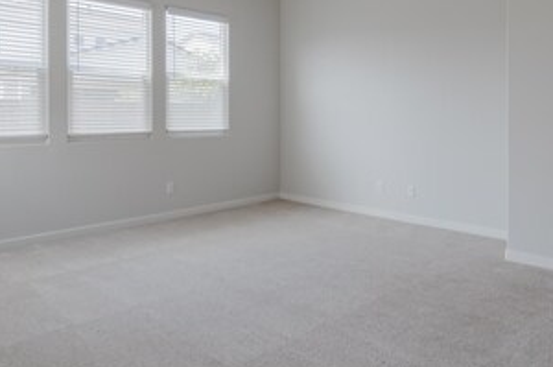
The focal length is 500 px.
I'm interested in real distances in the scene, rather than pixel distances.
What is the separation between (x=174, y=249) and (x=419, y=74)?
313cm

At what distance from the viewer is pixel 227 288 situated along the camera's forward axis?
3645 mm

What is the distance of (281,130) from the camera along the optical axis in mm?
7022

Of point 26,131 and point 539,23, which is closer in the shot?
point 539,23

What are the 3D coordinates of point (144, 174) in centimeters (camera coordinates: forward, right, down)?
(558, -143, -13)

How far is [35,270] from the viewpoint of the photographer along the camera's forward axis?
4081 millimetres

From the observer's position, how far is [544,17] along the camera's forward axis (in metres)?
3.74

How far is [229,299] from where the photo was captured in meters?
3.44

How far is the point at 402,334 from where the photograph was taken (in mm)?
2890

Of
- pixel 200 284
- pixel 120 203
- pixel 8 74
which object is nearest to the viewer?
pixel 200 284

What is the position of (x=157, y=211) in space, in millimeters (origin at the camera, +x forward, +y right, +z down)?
(5741, -1314, 273)

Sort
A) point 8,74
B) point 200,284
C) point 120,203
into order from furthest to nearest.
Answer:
point 120,203
point 8,74
point 200,284

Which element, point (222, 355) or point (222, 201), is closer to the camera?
point (222, 355)

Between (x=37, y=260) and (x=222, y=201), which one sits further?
(x=222, y=201)

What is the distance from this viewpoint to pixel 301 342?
2.83 metres

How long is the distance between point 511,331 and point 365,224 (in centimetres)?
272

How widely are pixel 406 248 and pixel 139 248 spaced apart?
2406 mm

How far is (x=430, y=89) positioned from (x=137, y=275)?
346 centimetres

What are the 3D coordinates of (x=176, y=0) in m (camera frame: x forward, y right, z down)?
(5.60, -1.15, -2.11)

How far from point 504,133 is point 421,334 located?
8.81ft

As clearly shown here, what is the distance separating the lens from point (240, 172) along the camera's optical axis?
6601mm

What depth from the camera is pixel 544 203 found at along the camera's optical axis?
12.9 ft

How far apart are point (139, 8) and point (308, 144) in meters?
2.73
